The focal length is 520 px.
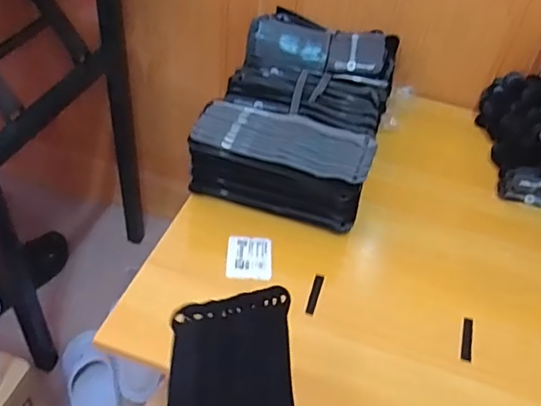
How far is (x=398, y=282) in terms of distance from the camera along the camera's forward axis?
57.4cm

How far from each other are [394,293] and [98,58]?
62.5 cm

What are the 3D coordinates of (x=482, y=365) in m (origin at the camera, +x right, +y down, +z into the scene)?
(0.212, 0.161, 0.516)

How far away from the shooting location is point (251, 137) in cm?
59.2

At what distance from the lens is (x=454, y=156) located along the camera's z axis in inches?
29.55

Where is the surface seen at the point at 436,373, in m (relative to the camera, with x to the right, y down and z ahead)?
(0.164, 0.168, 0.509)

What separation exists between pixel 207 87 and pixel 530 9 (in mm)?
561

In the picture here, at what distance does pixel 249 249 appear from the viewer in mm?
591

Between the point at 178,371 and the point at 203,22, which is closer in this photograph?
the point at 178,371

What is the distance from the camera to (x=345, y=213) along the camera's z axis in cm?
60.7

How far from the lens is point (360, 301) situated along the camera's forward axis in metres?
0.552

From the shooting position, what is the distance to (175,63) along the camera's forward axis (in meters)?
1.001

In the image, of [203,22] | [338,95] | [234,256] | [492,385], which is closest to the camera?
[492,385]

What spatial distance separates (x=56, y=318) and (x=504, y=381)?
0.864 metres

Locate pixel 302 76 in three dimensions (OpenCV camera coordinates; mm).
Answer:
(45, -177, 723)

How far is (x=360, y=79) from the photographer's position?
28.68 inches

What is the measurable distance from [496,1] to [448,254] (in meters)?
0.398

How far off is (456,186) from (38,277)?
88.0 cm

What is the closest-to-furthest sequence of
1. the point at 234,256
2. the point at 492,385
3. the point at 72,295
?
the point at 492,385
the point at 234,256
the point at 72,295

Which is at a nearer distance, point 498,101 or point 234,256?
point 234,256

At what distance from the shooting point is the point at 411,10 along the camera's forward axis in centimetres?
79.7

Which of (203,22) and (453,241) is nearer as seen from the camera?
(453,241)

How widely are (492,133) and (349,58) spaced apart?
244 mm
